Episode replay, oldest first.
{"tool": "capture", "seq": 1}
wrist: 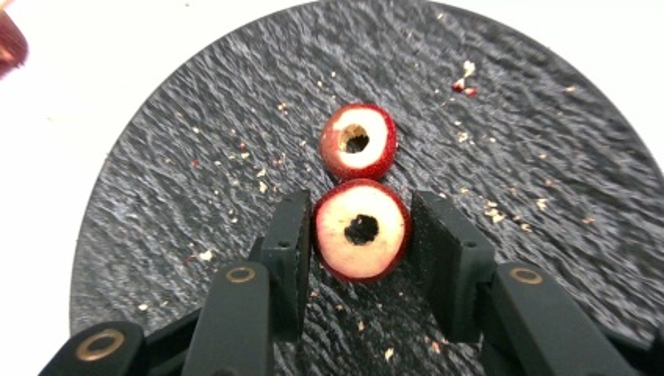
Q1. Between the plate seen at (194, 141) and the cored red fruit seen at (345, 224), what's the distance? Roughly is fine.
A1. 82 millimeters

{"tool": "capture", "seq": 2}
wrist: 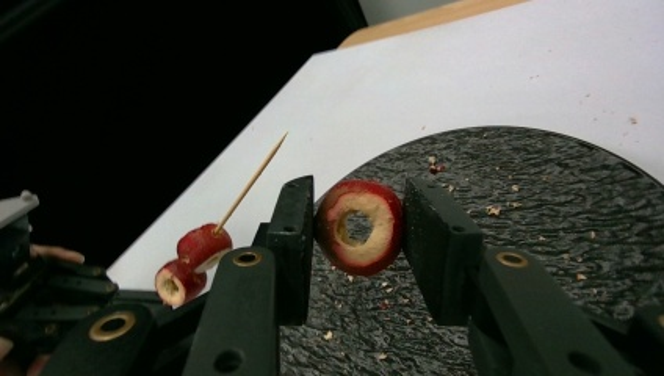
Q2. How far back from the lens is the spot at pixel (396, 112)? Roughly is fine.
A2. 319 millimeters

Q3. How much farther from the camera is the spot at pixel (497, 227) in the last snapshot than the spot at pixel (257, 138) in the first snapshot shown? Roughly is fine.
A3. 30 millimeters

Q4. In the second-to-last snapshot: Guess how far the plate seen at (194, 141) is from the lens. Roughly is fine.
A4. 141 millimeters

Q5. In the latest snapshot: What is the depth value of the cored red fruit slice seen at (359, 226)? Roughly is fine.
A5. 225 millimeters

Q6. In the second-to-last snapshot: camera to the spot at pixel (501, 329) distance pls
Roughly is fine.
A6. 61 millimeters

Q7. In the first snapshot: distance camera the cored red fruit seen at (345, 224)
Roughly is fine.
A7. 93 millimeters

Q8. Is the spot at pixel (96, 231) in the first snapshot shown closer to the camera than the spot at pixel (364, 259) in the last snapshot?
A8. No

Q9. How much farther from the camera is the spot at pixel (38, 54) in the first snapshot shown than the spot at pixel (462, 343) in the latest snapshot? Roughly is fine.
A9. 37 millimeters

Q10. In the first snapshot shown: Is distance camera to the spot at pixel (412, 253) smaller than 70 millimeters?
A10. No

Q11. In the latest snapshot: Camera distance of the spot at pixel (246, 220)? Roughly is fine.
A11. 342 millimeters

